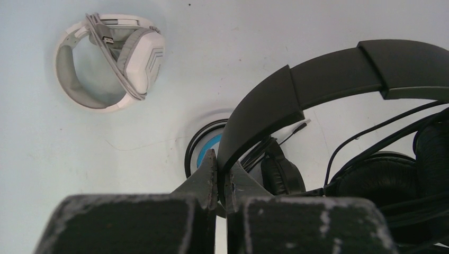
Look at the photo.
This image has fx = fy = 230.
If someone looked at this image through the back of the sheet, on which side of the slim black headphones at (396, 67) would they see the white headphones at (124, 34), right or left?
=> Right
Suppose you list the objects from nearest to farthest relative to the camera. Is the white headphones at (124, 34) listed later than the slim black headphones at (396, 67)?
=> Yes
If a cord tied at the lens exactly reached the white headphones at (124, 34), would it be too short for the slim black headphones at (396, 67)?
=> No
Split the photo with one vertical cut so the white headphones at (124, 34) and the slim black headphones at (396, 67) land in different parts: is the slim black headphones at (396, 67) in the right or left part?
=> Right
